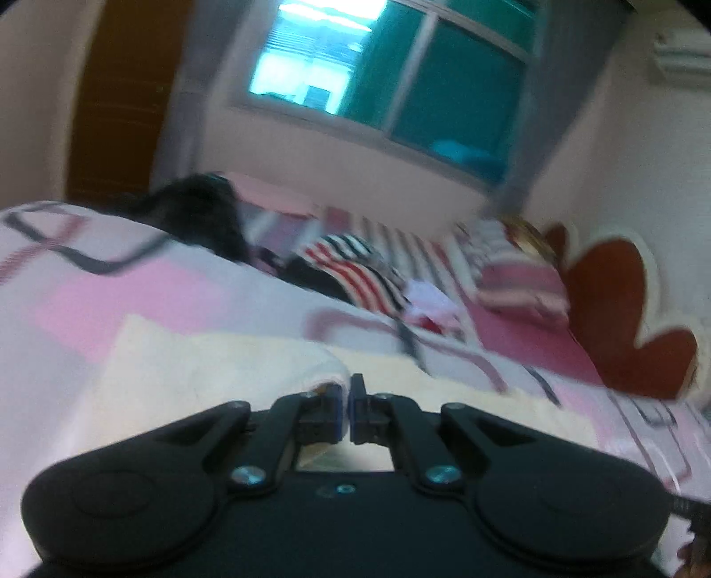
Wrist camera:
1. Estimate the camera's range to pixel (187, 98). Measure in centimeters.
125.9 centimeters.
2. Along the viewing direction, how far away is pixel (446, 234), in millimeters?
1744 millimeters.
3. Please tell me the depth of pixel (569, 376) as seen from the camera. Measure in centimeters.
101.7 centimeters.
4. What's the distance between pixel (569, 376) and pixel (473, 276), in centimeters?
59.4 centimeters.
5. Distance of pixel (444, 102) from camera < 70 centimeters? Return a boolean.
False
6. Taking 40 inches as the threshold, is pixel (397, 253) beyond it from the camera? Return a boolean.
True
